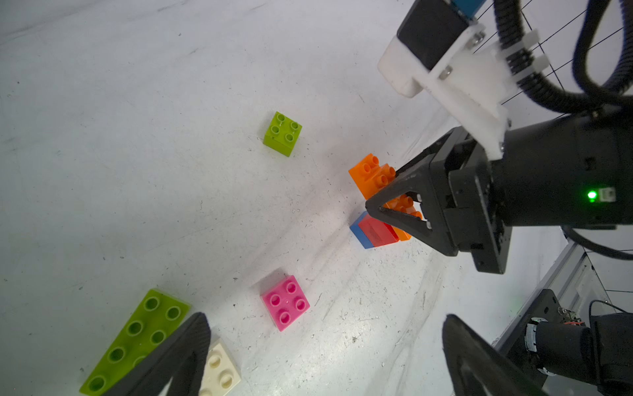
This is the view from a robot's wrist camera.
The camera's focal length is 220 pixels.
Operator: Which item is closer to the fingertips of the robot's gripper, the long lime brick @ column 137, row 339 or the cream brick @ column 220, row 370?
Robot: the cream brick
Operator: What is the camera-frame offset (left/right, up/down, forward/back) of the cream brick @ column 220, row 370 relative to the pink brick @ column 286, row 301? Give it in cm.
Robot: left: 4.3 centimetres; down: 3.4 centimetres; back: 3.0 centimetres
